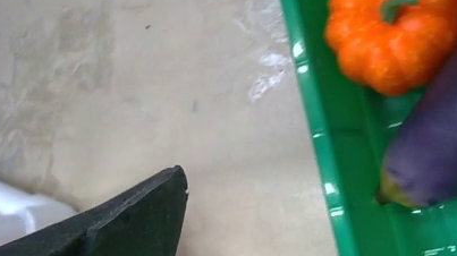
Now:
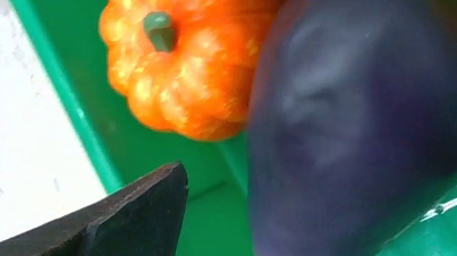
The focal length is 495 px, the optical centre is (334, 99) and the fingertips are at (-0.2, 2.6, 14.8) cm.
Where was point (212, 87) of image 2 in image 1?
[414, 54]
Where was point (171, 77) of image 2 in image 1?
[387, 40]
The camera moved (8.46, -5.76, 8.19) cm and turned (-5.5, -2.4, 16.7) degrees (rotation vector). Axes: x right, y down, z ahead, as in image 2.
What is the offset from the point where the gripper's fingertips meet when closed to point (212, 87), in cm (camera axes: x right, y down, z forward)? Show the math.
Same point in image 1: (414, 54)
Lens distortion: small
Corrected for the turn = (414, 54) rotated by (5.5, 2.4, -16.7) degrees = (413, -19)
Parallax in x = 413 - 212 = 201 px
Pixels from centre = 413 - 334 = 79 px
Depth = (focal length · move right - pixels from centre · move ahead) / parallax = (495 · 8.46 - 79 · 8.19) / 201 = (4187.7 - 647.01) / 201 = 3540.69 / 201 = 17.6 cm
Right of the camera = (x - centre x) · depth / focal length = (212 - 334) · 17.6 / 495 = -4.3 cm
Down from the camera = (y - centre y) · depth / focal length = (87 - 99) · 17.6 / 495 = -0.4 cm
From the fingertips = (right, down, depth) - fingertips = (-4.3, -0.4, 17.6) - (-0.2, 2.6, 14.8) = (-4.1, -3.0, 2.8) cm
Between the fingers? no
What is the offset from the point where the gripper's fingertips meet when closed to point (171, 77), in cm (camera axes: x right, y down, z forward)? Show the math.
Same point in image 1: (387, 40)
Lens distortion: small
Corrected for the turn = (387, 40) rotated by (5.5, 2.4, -16.7) degrees = (382, -25)
Parallax in x = 382 - 171 = 211 px
Pixels from centre = 382 - 334 = 48 px
Depth = (focal length · move right - pixels from centre · move ahead) / parallax = (495 · 8.46 - 48 · 8.19) / 211 = (4187.7 - 393.12) / 211 = 3794.58 / 211 = 18.0 cm
Right of the camera = (x - centre x) · depth / focal length = (171 - 334) · 18.0 / 495 = -5.9 cm
Down from the camera = (y - centre y) · depth / focal length = (77 - 99) · 18.0 / 495 = -0.8 cm
From the fingertips = (right, down, depth) - fingertips = (-5.9, -0.8, 18.0) - (-0.2, 2.6, 14.8) = (-5.7, -3.4, 3.2) cm
Between the fingers? no
